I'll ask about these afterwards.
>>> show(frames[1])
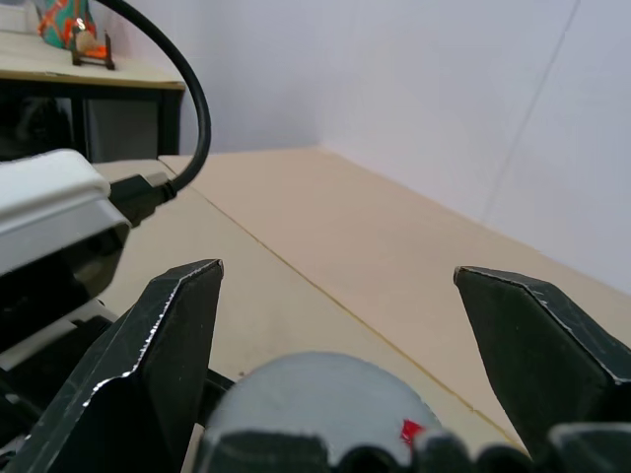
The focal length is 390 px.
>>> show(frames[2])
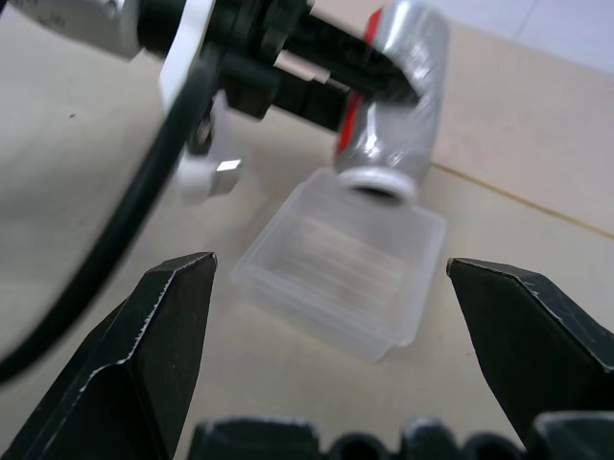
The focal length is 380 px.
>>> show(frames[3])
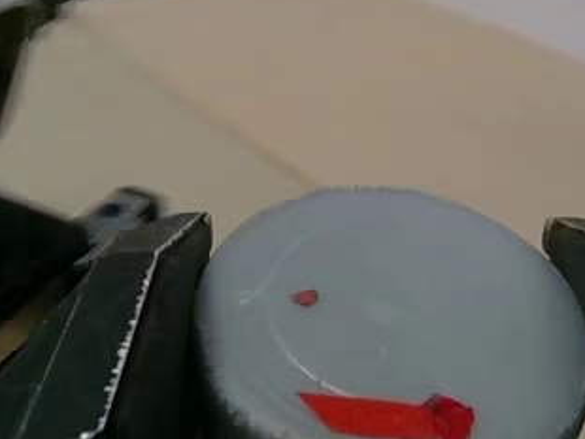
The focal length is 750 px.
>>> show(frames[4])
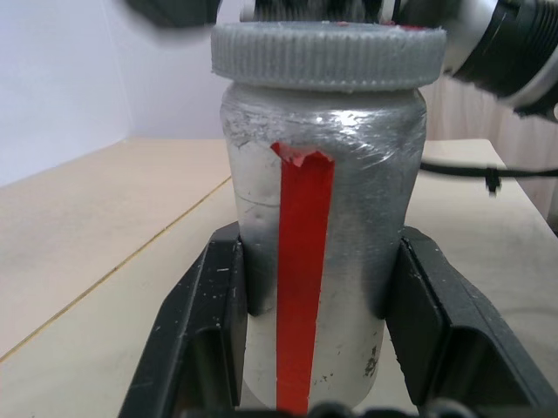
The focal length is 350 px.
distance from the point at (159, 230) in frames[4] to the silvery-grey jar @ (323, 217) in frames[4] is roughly 309 millimetres
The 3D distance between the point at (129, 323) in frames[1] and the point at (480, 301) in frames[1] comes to 75 millimetres.
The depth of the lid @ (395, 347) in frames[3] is 81 millimetres.
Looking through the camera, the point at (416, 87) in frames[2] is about 181 millimetres away.
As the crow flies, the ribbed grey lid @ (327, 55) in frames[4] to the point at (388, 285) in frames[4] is 53 millimetres.
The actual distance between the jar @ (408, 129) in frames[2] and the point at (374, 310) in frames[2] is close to 110 millimetres.
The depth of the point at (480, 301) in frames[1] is 91 millimetres.
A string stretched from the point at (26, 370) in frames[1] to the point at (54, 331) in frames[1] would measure 15 millimetres.
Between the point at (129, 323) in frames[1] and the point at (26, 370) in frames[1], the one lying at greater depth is the point at (26, 370) in frames[1].
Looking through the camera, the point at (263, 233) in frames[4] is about 72 millimetres away.
